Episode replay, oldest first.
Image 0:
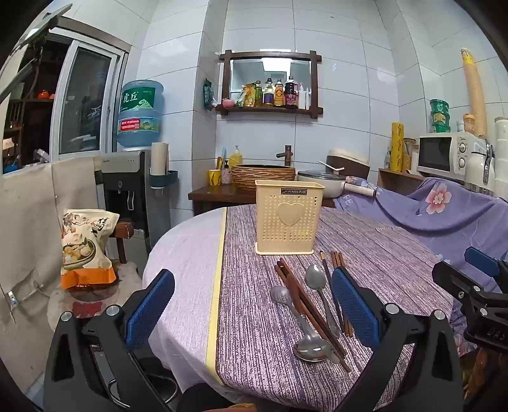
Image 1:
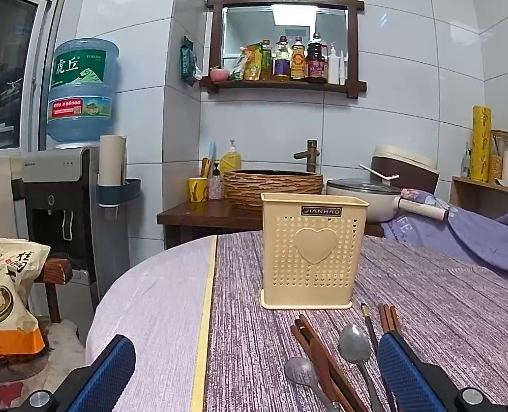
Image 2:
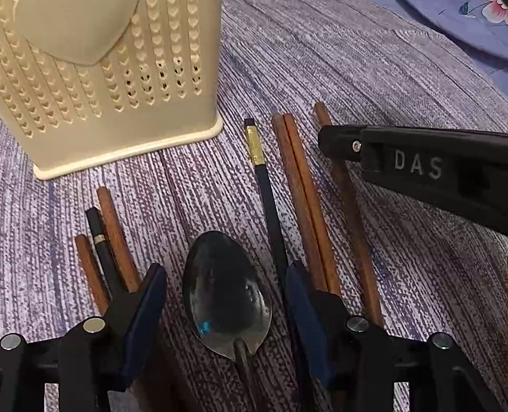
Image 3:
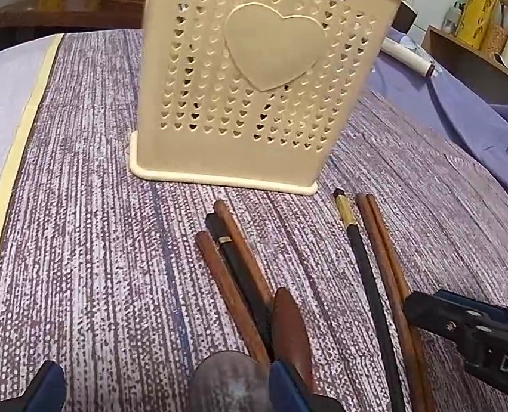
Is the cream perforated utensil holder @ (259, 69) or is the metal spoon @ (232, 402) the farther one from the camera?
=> the cream perforated utensil holder
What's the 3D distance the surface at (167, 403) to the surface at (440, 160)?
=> around 45.4 centimeters
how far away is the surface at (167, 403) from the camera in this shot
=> around 12.0 centimeters
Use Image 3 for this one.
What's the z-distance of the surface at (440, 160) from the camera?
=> around 44.6 centimeters
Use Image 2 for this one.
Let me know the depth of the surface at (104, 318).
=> around 8.0 centimeters
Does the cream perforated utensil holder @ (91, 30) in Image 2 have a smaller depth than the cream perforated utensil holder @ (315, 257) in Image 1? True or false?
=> true
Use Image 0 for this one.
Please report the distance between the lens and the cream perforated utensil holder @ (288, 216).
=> around 39.7 centimeters
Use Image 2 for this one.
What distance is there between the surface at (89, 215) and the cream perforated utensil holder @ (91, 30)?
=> around 9.5 centimeters
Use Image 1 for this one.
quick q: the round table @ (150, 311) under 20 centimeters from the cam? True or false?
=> false
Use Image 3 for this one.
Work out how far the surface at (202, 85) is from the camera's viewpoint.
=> around 19.6 centimeters
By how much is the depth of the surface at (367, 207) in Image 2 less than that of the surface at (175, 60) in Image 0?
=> 71.6 centimeters
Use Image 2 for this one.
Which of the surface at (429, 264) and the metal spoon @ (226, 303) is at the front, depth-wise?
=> the metal spoon @ (226, 303)
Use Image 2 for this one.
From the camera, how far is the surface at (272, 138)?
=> around 19.0 centimeters
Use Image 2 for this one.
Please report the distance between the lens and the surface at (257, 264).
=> around 14.3 centimeters
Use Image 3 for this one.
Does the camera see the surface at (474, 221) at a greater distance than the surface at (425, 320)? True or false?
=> true
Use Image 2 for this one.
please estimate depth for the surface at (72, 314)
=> around 11.9 centimeters
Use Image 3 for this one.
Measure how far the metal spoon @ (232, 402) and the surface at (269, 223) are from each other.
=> around 11.7 centimeters
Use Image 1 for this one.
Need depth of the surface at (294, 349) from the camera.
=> around 31.1 centimeters
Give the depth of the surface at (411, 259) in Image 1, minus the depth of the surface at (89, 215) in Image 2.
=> 48.3 centimeters
